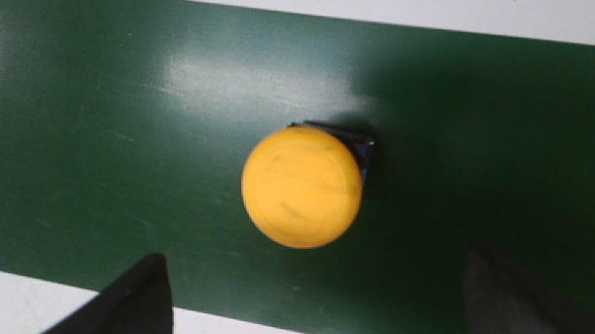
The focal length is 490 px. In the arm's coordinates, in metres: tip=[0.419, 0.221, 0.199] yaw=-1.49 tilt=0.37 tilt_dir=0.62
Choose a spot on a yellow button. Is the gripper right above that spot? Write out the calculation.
Yellow button: at (301, 184)
Going straight down, the gripper lands at: (369, 213)
Offset right in the image ≈ -0.011 m
Offset up in the image ≈ 0.022 m
Image right, in the arm's axes = (cos(yaw), sin(yaw)) = (cos(-1.49), sin(-1.49)) = (0.081, -0.997)
Image up, in the arm's axes = (-sin(yaw), cos(yaw)) = (0.997, 0.081)
Move = offset right × image right + offset up × image up = -0.011 × (0.081, -0.997) + 0.022 × (0.997, 0.081) = (0.021, 0.013) m
Goal = tip + move = (0.419, 0.221) + (0.021, 0.013) = (0.440, 0.234) m
Distance to move = √(0.021² + 0.013²) = 0.025 m
Lined up (within 0.02 m)? 0.025 ≥ 0.02, so no
